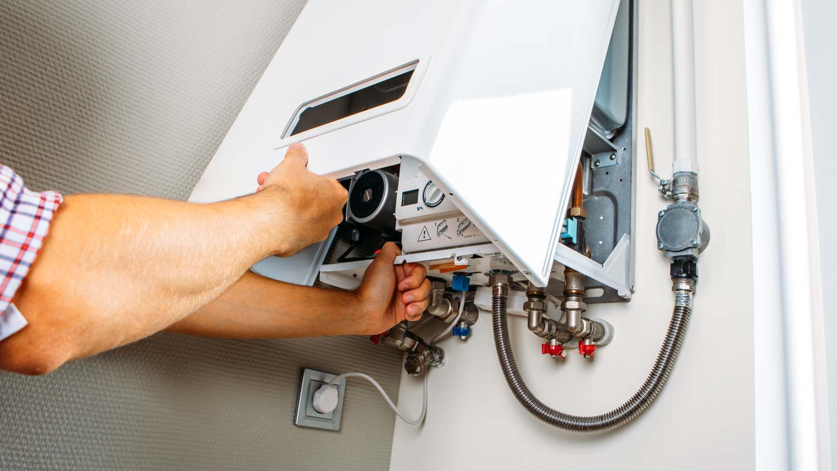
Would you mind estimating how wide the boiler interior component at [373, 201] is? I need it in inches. Approximately 2.8 in.
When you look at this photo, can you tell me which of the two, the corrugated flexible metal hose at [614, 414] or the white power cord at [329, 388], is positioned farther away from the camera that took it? The white power cord.
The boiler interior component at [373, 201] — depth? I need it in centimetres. Approximately 87.7 cm.
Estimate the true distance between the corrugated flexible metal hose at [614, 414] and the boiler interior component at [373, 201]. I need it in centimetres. Approximately 37.8 cm.
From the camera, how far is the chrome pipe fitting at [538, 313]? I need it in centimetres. Approximately 86.9 cm.
